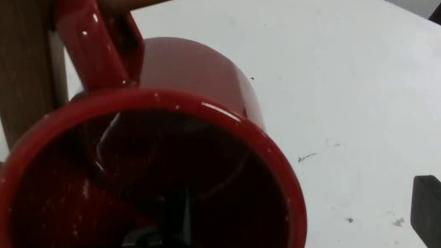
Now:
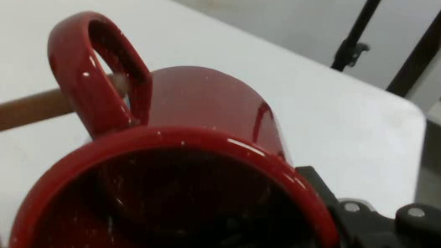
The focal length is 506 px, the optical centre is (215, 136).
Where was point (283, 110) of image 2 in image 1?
[329, 39]
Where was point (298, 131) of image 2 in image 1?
[344, 62]
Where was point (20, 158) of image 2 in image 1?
hidden
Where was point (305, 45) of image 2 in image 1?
out of view
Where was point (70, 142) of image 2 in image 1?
hidden
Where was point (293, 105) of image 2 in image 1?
[339, 35]
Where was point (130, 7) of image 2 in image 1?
out of view
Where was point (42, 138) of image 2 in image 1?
hidden
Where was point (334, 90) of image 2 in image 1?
[382, 20]
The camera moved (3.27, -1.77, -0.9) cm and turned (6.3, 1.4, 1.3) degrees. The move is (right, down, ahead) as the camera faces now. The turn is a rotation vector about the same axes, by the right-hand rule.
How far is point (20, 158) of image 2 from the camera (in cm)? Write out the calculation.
In image 1: hidden, so can't triangulate
Depth ≈ 48.5 cm
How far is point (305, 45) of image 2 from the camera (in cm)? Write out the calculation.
In image 1: out of view, so can't triangulate
Depth ≈ 112.6 cm
